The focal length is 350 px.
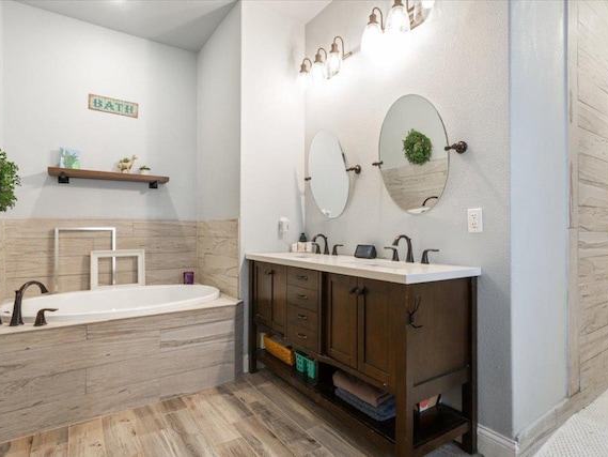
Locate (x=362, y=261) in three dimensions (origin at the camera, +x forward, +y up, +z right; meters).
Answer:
(2.14, -0.20, 0.35)

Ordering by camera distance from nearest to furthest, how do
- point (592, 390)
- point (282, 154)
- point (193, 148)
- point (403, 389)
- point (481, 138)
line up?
point (403, 389) → point (481, 138) → point (592, 390) → point (282, 154) → point (193, 148)

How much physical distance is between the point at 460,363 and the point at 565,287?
0.79 m

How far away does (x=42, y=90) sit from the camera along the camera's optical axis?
2.84 m

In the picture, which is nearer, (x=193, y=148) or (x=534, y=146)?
(x=534, y=146)

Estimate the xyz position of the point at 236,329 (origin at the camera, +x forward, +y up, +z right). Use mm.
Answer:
(2556, -728, -489)

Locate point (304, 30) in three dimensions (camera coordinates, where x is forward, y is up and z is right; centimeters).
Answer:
(304, 170, 0)

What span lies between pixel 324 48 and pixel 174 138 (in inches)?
65.0

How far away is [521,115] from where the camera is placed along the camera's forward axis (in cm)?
167

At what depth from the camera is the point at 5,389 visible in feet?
5.84

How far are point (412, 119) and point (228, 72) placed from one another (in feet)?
5.43

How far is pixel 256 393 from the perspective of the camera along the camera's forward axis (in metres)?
2.31

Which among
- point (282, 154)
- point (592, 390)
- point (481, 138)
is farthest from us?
point (282, 154)

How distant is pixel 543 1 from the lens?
181 cm

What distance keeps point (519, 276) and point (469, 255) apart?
9.0 inches

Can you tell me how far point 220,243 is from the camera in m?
2.99

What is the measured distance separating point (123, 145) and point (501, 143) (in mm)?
2993

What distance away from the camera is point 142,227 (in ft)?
10.6

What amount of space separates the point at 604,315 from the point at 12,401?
343cm

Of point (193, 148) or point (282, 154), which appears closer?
point (282, 154)

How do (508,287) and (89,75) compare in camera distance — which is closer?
(508,287)

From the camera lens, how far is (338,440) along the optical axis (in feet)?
5.85

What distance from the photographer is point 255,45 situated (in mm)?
2773
